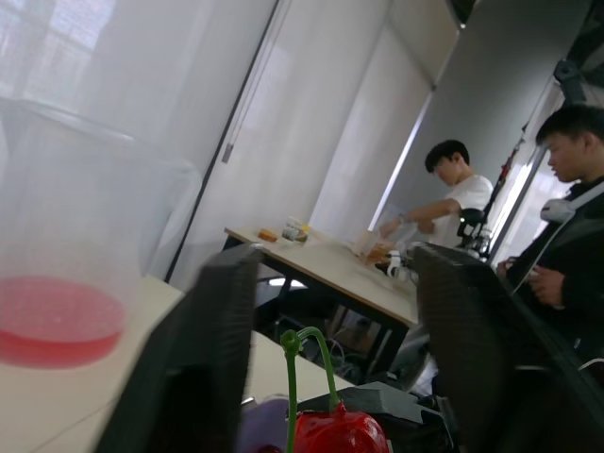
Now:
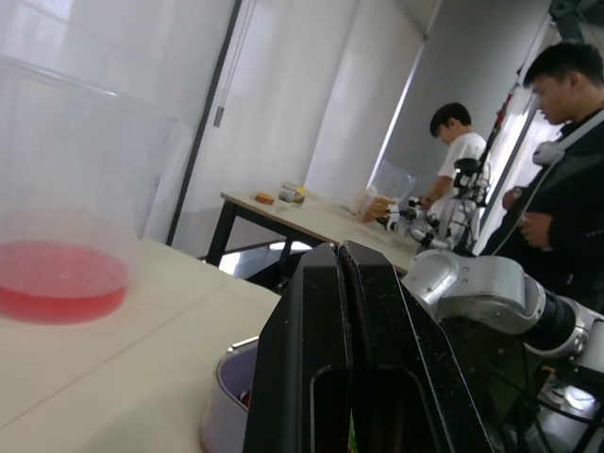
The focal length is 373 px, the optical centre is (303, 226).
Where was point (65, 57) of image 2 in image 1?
[86, 90]
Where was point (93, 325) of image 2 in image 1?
[83, 370]
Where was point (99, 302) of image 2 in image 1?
[92, 345]
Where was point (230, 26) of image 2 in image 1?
[247, 69]
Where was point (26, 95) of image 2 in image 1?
[44, 138]
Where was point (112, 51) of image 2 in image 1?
[132, 87]
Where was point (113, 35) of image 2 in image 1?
[135, 72]
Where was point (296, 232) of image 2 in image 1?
[298, 272]
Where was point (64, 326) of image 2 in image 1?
[53, 370]
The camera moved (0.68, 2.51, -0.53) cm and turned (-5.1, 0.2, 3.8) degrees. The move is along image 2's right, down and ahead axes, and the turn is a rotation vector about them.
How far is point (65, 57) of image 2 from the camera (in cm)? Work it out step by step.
Same point in image 1: (86, 90)
Lens distortion: small
Without the rotation = (86, 90) rotated by (5.1, -0.2, -3.8) degrees = (66, 66)
Shift in y = 66 - 57 = 9 px, too small to triangulate
Estimated depth ≈ 77.2 cm
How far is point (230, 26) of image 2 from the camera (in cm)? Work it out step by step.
Same point in image 1: (247, 69)
Lens distortion: small
Without the rotation = (247, 69) rotated by (5.1, -0.2, -3.8) degrees = (231, 33)
Shift in y = 33 - 26 = 7 px, too small to triangulate
Estimated depth ≈ 123.4 cm
